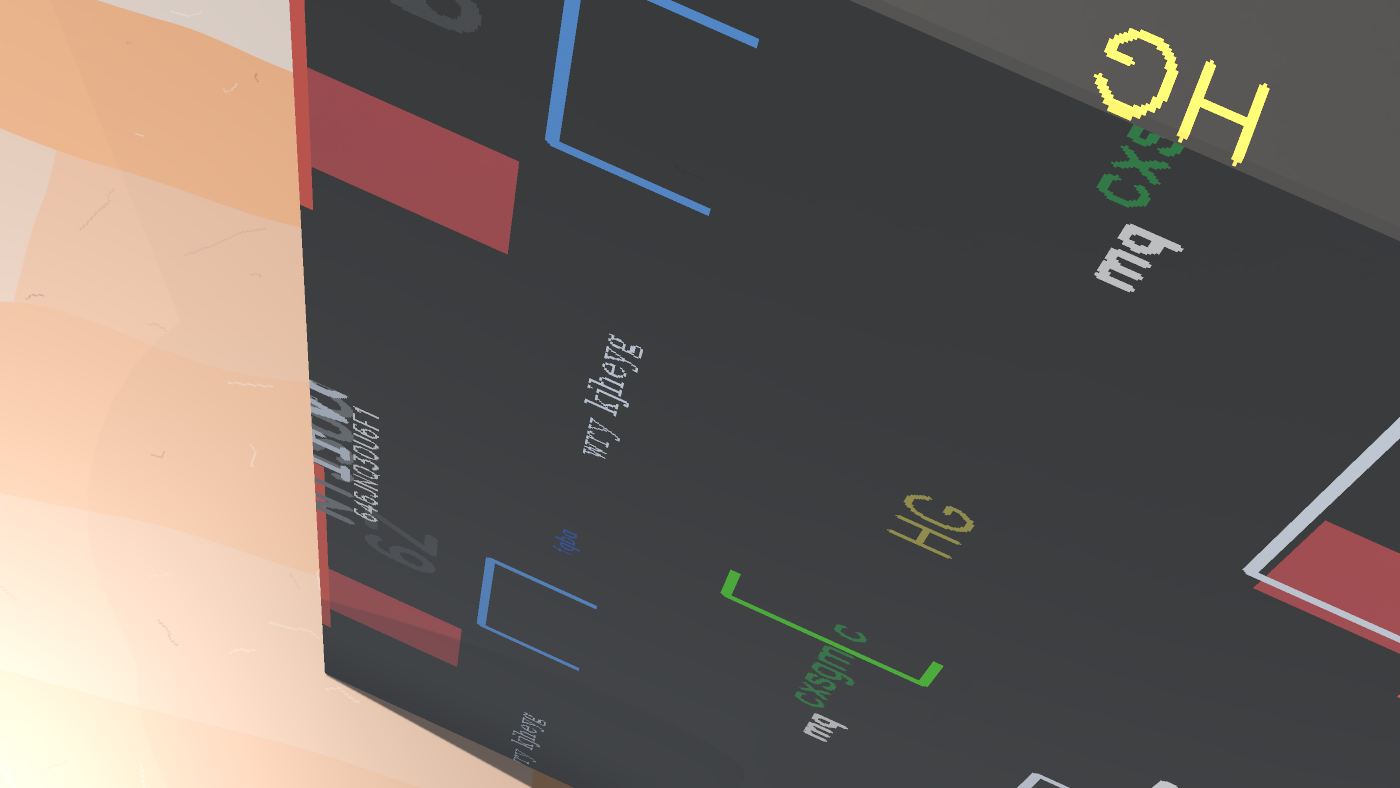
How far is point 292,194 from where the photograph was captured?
50.8cm

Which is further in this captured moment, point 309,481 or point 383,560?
point 309,481

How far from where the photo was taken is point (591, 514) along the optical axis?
13.13 inches

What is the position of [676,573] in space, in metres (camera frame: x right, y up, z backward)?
(-0.003, -0.026, -0.340)

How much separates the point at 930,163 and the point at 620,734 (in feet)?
0.713

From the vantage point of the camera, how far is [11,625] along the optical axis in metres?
0.461

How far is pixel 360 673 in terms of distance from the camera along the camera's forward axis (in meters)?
0.454

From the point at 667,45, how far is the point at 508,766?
266 millimetres

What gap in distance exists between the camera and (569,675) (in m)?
0.401

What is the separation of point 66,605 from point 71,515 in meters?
0.019

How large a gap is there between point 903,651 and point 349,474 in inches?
3.65

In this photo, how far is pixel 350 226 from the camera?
0.934 ft

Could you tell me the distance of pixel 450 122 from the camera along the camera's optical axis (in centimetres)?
25.2

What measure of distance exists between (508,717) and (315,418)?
0.111 m

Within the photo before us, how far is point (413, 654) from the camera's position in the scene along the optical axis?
0.428 m

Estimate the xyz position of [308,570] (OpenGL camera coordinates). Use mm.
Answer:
(-81, -36, -474)

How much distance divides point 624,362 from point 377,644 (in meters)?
0.163

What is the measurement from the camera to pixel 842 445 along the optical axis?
0.922 feet

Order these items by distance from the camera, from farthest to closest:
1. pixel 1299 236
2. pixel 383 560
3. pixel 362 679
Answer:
pixel 362 679 → pixel 383 560 → pixel 1299 236

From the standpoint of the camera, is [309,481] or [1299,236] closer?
[1299,236]

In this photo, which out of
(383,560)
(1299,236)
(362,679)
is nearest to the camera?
(1299,236)

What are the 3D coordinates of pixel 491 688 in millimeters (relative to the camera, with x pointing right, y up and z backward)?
(-39, -55, -427)
